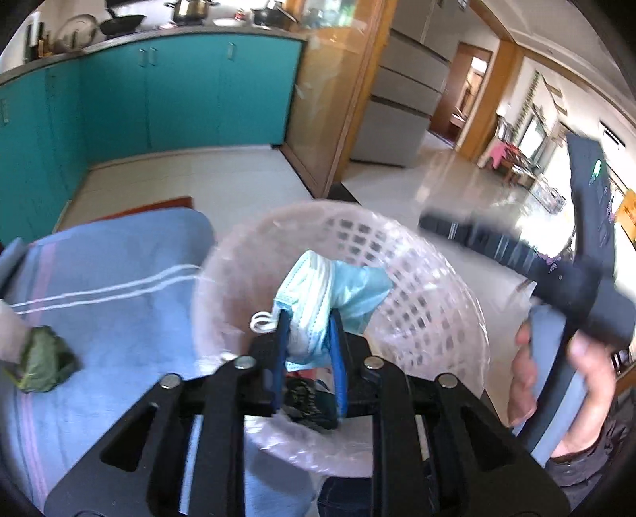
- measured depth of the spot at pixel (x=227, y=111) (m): 1.180
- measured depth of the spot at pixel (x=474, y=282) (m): 1.039
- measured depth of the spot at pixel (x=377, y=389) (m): 0.065
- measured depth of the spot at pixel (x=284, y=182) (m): 1.255
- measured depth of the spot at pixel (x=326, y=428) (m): 0.219
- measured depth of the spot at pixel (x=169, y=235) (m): 0.256
